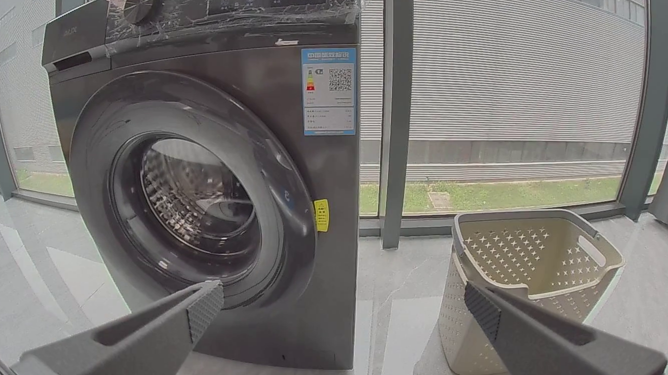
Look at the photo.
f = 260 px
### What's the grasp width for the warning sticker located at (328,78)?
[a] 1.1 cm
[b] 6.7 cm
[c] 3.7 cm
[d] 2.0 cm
[b]

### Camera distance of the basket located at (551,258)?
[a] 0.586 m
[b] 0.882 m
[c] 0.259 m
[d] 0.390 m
[a]

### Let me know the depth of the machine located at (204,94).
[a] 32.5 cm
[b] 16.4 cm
[a]

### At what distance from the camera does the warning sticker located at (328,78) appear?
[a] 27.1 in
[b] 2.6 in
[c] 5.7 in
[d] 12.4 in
[d]

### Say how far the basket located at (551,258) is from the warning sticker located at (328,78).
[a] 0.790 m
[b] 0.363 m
[a]

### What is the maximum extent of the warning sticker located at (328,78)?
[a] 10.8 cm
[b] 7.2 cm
[a]

